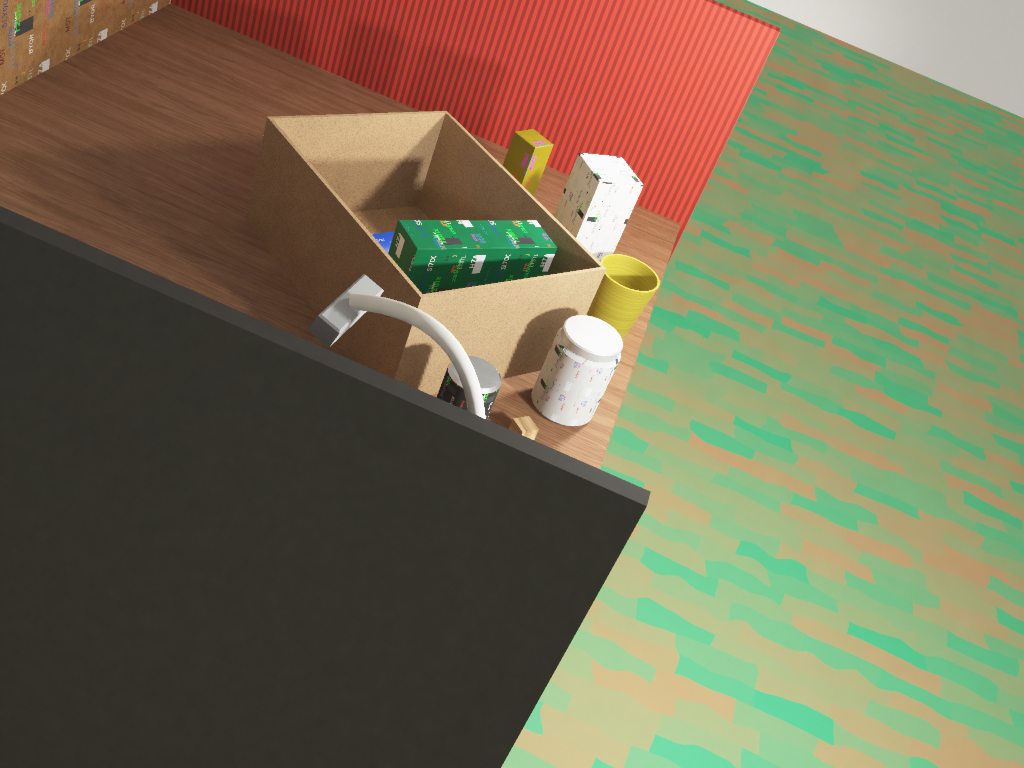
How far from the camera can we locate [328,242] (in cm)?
146.5

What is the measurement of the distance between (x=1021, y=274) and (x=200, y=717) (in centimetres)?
362.7

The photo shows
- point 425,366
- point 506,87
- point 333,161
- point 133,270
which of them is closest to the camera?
point 133,270

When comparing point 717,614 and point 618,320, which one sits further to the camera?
point 717,614

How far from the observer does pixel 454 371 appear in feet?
4.32

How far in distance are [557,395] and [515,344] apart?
0.09 metres

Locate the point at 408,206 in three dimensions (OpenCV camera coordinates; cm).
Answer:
(-16.3, -28.0, 179.9)

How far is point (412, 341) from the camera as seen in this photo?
137.1cm

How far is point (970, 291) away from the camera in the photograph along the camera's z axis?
3.83 meters

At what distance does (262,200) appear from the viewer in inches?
62.32

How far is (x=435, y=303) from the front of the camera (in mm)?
1347

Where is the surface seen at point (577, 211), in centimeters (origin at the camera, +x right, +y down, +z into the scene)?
(9.4, -24.8, 163.6)

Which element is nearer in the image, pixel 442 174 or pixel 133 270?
pixel 133 270

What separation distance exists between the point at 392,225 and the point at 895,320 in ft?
7.30

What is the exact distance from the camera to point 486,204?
167.3cm

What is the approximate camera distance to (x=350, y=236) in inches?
55.94

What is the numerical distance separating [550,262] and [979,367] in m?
2.35

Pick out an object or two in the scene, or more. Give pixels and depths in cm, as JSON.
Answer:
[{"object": "cube", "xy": [524, 427], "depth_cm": 143.7}]
